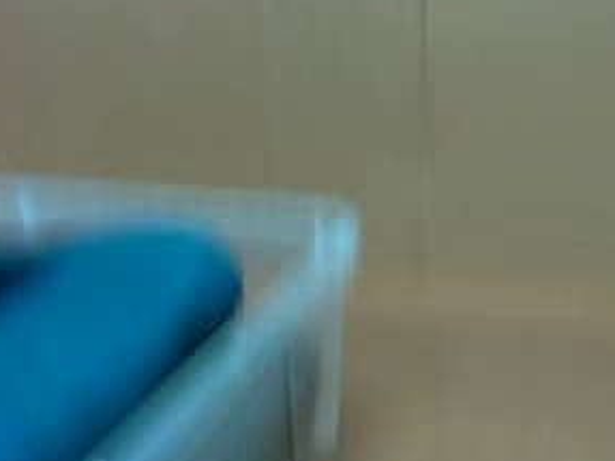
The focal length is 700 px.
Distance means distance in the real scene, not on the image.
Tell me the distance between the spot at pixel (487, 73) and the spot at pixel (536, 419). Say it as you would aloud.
thirty centimetres
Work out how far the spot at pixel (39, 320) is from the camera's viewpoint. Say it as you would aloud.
thirty-four centimetres
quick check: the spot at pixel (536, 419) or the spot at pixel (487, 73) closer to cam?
the spot at pixel (536, 419)
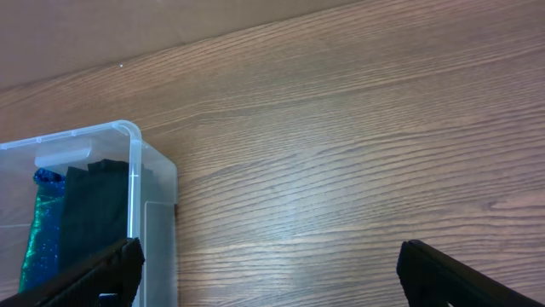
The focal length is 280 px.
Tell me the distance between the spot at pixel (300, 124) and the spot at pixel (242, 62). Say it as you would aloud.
sixteen centimetres
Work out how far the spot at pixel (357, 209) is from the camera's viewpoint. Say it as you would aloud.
forty centimetres
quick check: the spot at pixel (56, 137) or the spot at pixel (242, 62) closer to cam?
the spot at pixel (56, 137)
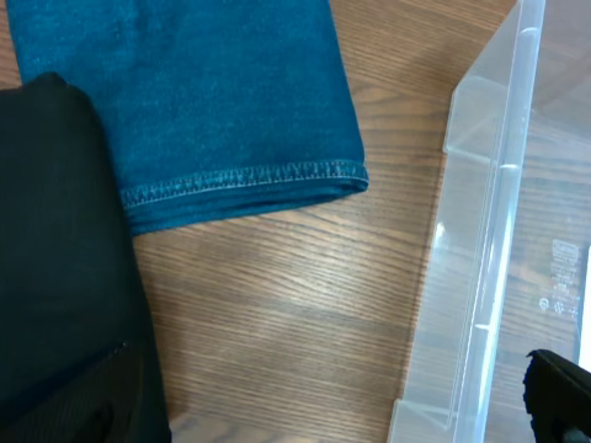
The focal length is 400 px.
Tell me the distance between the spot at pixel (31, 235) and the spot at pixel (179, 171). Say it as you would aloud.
nine centimetres
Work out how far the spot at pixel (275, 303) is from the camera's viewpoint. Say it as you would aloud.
thirty centimetres
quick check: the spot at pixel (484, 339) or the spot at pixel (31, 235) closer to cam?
the spot at pixel (484, 339)
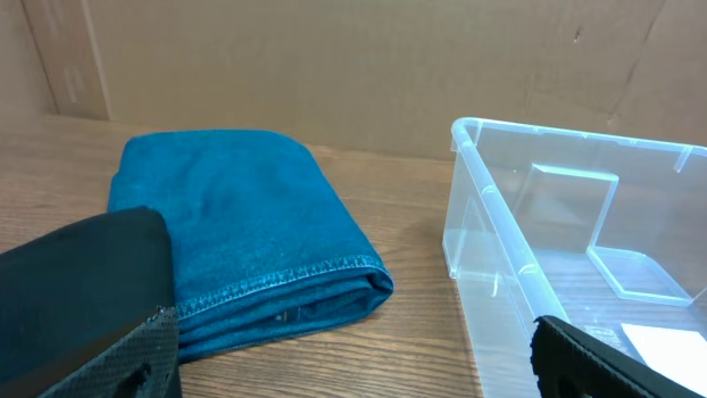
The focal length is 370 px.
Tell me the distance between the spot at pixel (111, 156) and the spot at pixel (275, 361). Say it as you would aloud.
forty-one centimetres
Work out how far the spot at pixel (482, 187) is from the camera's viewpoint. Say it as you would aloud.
twenty-five centimetres
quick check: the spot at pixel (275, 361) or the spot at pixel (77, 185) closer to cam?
the spot at pixel (275, 361)
